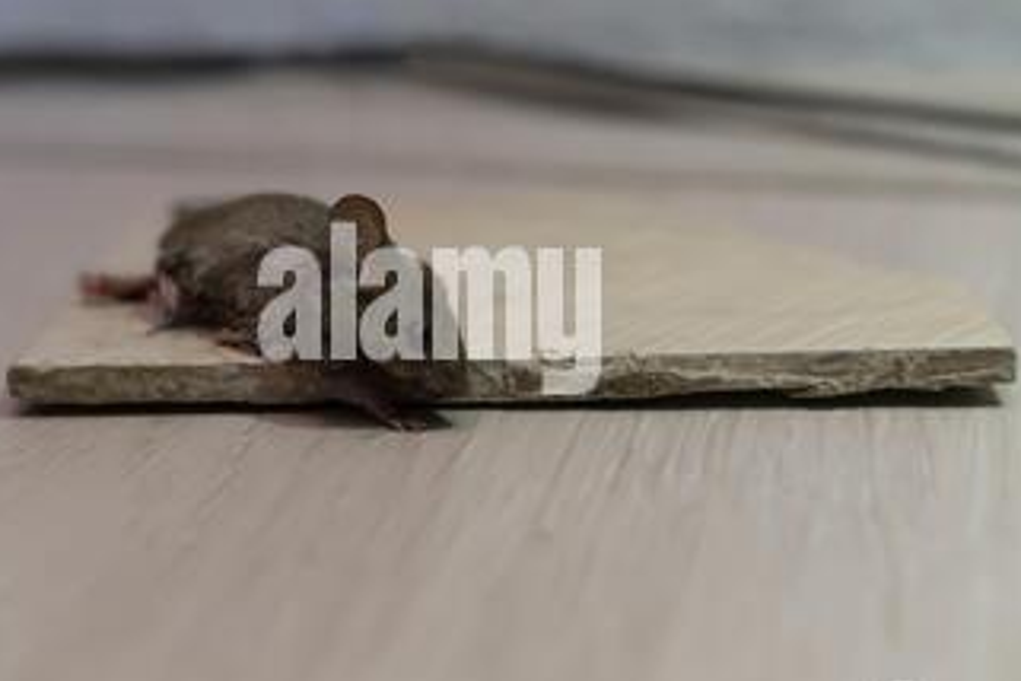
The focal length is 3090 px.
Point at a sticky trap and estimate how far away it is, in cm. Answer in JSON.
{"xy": [647, 319], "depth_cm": 55.6}
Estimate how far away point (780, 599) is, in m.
0.460
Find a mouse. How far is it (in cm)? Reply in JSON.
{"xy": [236, 294], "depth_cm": 55.4}
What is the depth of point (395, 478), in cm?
51.0
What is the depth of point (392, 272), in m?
0.526
